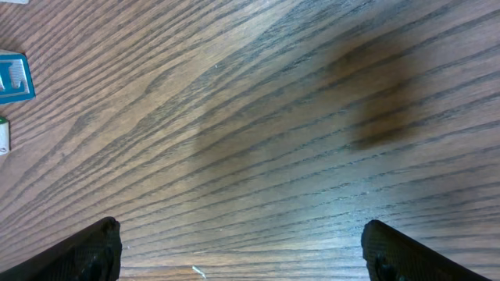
Q: Measure the sideways offset of the blue-marked cube at (16,83) from the jaws.
A: left 149 millimeters
Q: How far must the jaws travel forward to reach the level of the blue-marked cube at (16,83)?
A: 89 millimeters
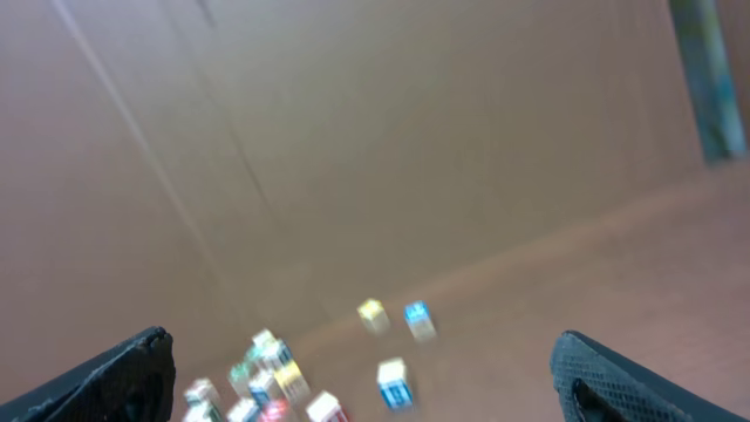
Q: Measure the sideways offset of the blue-marked cube at (415,312) from the jaws.
A: right 55 millimeters
Q: How far must the jaws travel forward to reach the level of the white cube at (324,403)?
A: 213 millimeters
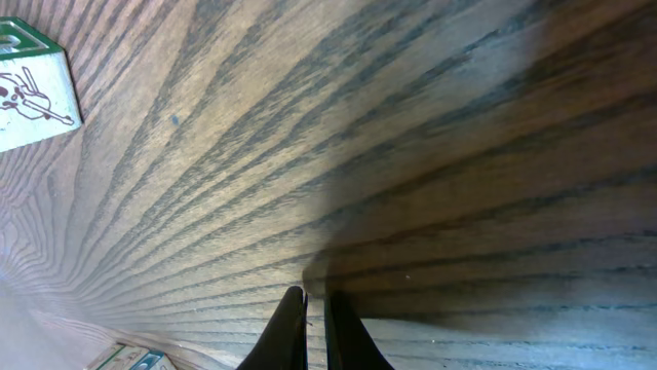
Q: Measure the sideways offset of the stray cube at (39,113) from the jaws.
A: left 98 millimeters
Q: How far must the jaws travel forward to reach the level of the stray cube at (39,113)?
A: 40 millimeters
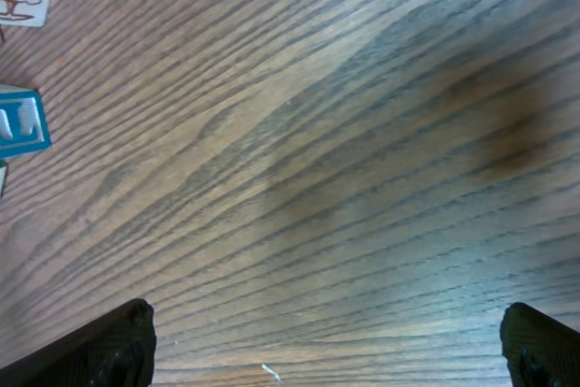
Q: Measure the sideways offset of the blue block at (23,138) from the jaws.
A: left 155 millimeters
Q: How far must the jaws travel forward to reach the level of the blue block at (23,138)?
A: 92 millimeters
